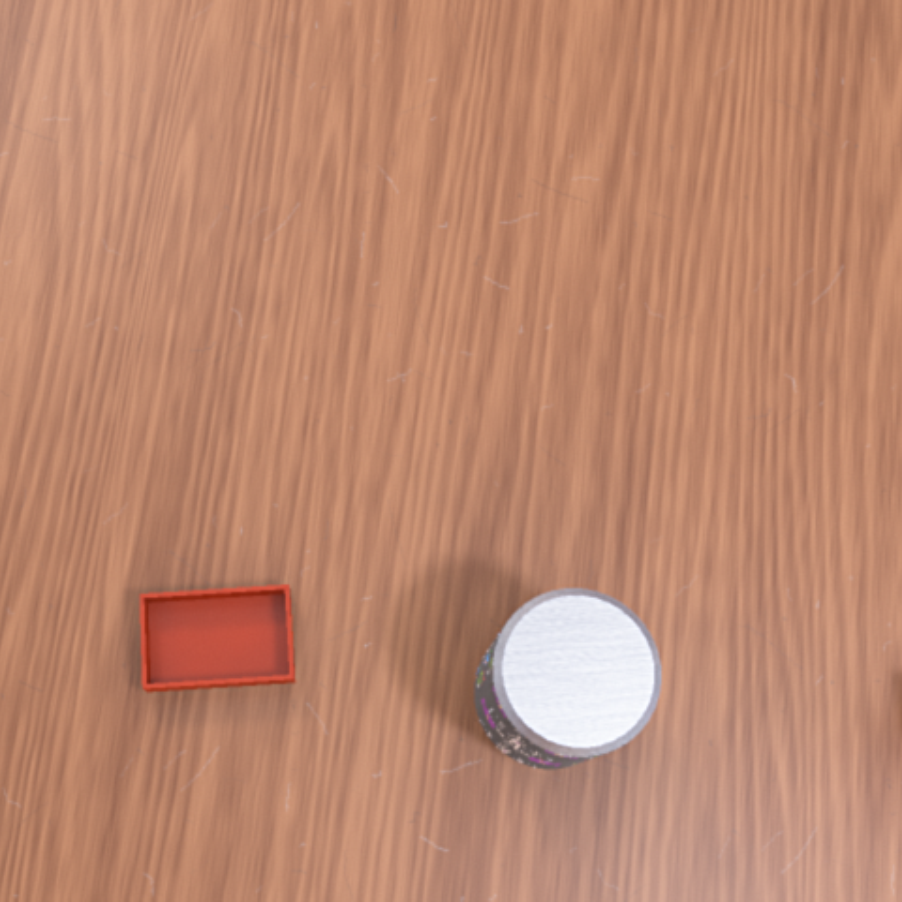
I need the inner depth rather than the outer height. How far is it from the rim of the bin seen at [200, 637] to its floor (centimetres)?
1.6 cm
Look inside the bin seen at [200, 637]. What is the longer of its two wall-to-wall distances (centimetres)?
7.2 cm
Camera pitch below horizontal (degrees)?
75°
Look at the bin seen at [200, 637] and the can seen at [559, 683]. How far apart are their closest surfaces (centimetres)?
9.1 cm
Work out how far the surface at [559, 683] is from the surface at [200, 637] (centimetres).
20.3 cm
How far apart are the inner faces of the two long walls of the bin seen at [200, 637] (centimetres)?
4.3 cm
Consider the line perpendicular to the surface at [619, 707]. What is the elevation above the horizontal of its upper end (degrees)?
90°
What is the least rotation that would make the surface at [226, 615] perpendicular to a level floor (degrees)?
90°
